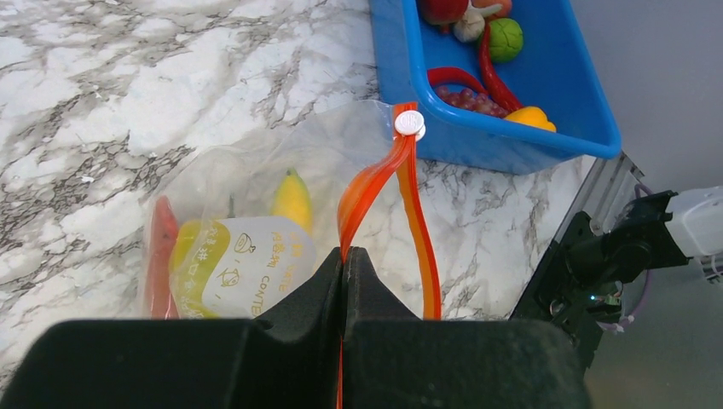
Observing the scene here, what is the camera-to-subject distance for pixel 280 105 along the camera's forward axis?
0.42m

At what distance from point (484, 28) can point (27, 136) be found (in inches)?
23.37

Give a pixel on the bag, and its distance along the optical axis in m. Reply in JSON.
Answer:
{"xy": [257, 182], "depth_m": 0.380}

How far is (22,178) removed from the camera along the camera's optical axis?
29.3 centimetres

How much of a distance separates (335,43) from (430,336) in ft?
1.70

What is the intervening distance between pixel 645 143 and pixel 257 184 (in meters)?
0.68

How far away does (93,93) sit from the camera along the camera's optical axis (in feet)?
1.11

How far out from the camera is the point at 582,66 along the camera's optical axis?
505 millimetres

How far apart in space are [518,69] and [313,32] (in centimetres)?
34.1

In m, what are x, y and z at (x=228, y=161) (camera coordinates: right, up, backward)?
(-0.136, 0.047, -0.367)

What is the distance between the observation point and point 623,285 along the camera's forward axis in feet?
1.82

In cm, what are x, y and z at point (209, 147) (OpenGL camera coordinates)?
(-15.5, 6.1, -36.7)

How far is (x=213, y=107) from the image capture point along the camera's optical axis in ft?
1.26

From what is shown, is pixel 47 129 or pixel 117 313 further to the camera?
pixel 47 129

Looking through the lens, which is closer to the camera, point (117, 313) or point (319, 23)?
point (117, 313)

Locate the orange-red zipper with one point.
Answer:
(376, 179)

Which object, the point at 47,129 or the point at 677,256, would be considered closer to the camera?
the point at 47,129

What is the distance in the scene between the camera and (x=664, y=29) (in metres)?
0.55

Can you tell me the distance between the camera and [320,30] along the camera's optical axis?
49.0 cm
